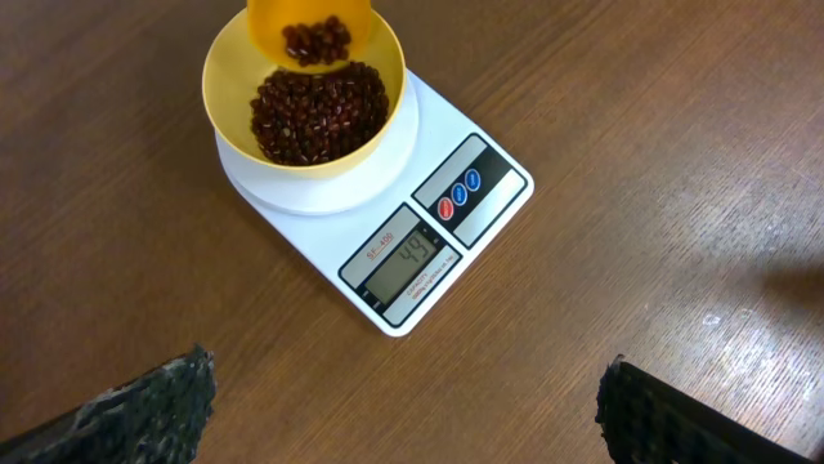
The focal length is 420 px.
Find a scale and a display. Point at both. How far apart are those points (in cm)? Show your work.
Scale: at (390, 224), depth ≈ 28.8 cm
Display: at (413, 253), depth ≈ 28.7 cm
Difference in the image plane ≈ 2.5 cm
Depth difference = 28.8 - 28.7 = 0.1 cm
Total distance = sqrt(difference in the image plane^2 + depth difference^2) = sqrt(2.5^2 + 0.1^2) = 2.5 cm
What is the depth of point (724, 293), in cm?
29.9
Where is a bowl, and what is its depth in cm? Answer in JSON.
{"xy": [238, 66], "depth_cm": 26.7}
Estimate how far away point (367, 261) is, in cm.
28.3
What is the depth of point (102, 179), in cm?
32.0
